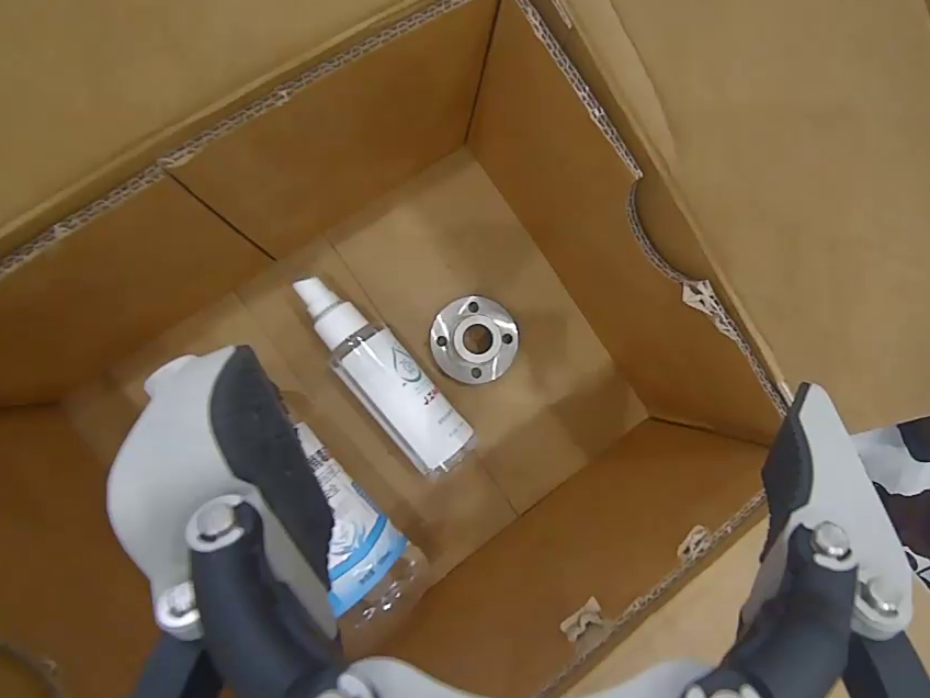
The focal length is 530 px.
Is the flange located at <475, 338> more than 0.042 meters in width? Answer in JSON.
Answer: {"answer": true}
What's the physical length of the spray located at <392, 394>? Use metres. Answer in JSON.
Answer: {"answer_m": 0.136}
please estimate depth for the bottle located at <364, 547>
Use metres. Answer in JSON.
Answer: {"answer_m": 0.270}
